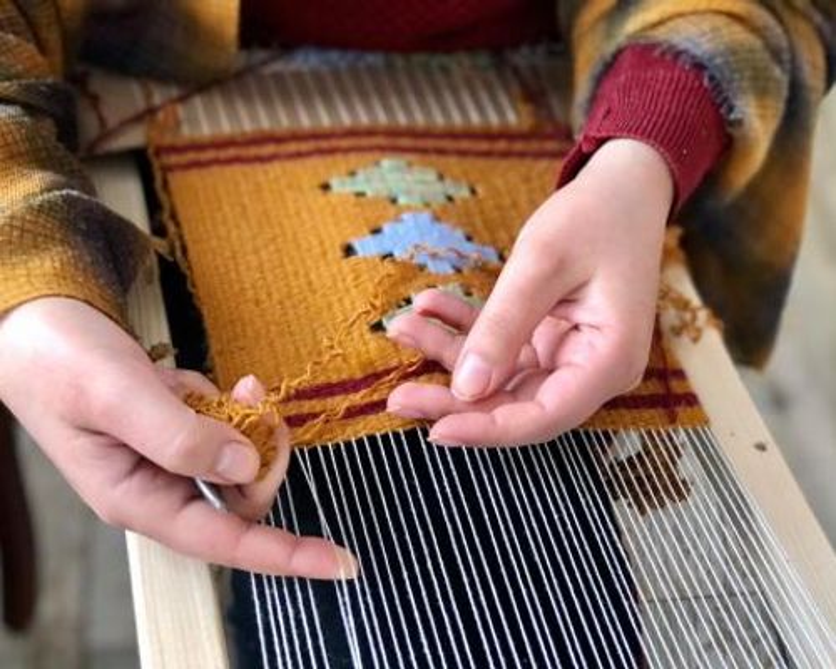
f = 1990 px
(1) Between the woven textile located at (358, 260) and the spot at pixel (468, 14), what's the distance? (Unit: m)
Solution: About 0.162 meters apart.
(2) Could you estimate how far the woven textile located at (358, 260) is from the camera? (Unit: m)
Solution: 0.818 meters from the camera.
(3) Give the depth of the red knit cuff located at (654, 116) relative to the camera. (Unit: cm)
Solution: I'd say 83.8 centimeters.
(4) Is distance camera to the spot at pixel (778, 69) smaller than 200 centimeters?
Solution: Yes
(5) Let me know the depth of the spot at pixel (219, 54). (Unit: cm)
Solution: 89.2 centimeters or so.
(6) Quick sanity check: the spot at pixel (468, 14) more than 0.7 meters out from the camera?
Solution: Yes
